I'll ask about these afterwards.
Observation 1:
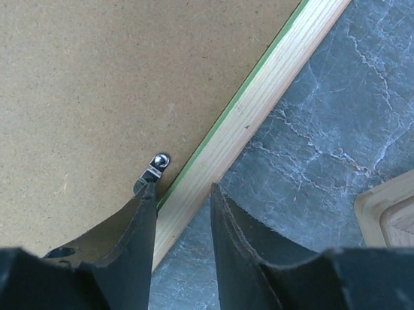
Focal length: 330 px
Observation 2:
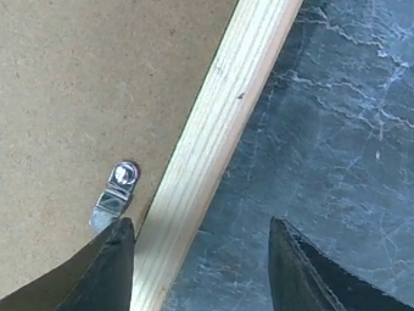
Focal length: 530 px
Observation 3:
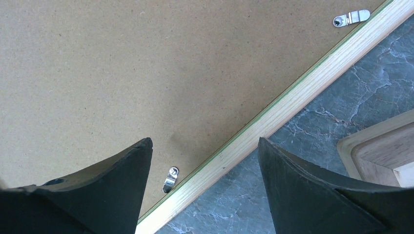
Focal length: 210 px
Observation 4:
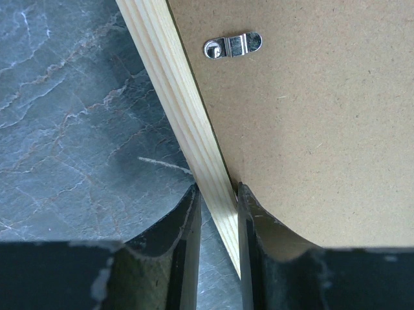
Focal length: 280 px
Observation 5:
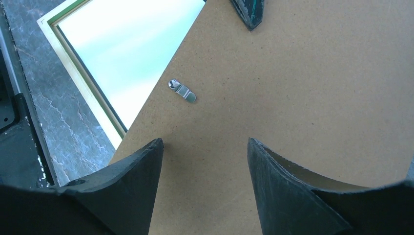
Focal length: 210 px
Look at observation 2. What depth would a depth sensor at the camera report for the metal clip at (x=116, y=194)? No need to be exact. 16 centimetres.
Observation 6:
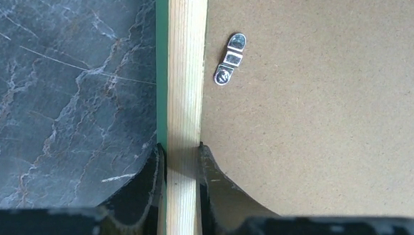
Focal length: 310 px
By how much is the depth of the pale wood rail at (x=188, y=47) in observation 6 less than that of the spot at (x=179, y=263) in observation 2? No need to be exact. 4 centimetres.
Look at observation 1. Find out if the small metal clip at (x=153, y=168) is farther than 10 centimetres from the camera Yes.
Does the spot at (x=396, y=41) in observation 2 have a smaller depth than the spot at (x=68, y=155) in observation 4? No.
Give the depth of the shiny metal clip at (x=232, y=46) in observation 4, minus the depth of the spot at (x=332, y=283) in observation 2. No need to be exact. 2 centimetres.
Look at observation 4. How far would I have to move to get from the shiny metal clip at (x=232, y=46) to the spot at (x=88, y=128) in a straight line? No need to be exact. 7 centimetres.
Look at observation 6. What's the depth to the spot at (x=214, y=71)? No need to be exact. 13 centimetres.
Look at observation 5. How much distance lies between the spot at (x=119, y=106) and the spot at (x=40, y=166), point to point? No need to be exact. 15 centimetres.
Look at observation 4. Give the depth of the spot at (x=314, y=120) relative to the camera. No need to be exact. 14 centimetres.
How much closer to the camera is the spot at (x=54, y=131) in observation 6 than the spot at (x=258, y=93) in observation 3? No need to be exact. 3 centimetres.
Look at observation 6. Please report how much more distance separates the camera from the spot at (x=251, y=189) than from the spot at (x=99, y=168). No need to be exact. 3 centimetres.
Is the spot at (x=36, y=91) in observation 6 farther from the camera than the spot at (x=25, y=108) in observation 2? No.
